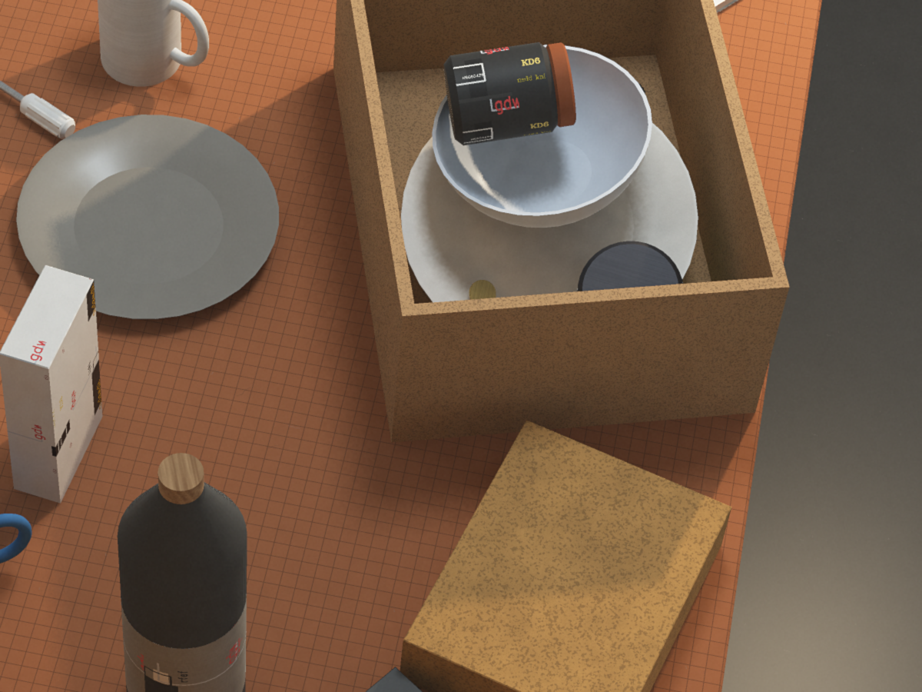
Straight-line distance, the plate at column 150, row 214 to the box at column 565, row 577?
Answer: 51 centimeters
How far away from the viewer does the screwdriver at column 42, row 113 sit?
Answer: 238 centimeters
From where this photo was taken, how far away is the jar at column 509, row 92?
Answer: 222 centimeters
